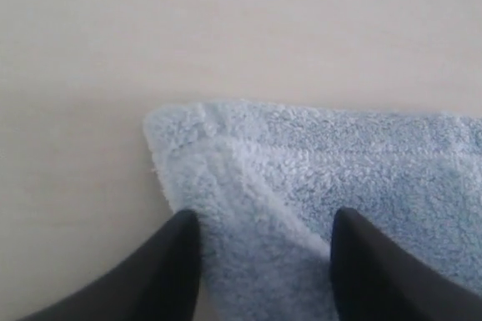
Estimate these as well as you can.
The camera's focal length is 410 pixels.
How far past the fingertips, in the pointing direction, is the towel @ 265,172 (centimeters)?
The towel @ 265,172 is 2.5 centimeters ahead.
